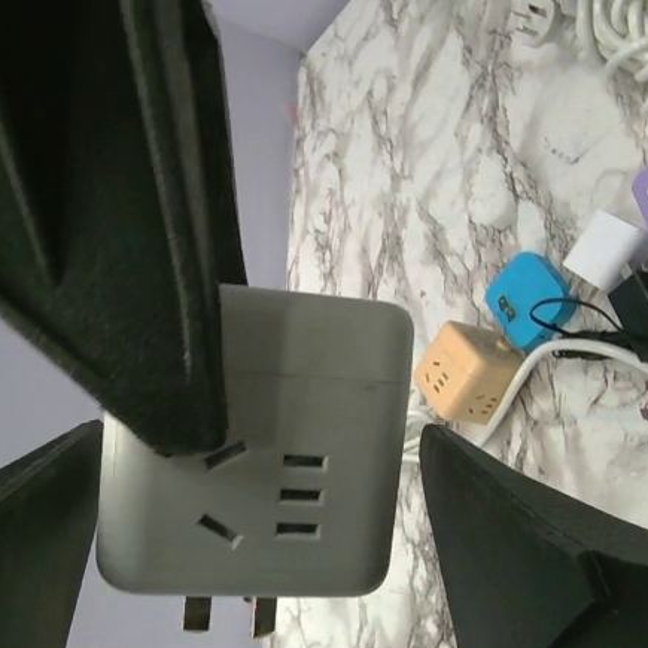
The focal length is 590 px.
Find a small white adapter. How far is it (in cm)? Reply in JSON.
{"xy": [282, 513], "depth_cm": 11.0}
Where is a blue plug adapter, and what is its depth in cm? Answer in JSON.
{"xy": [528, 282], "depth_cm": 43.0}
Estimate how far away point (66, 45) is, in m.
0.075
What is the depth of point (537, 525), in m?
0.085
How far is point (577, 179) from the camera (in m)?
0.426
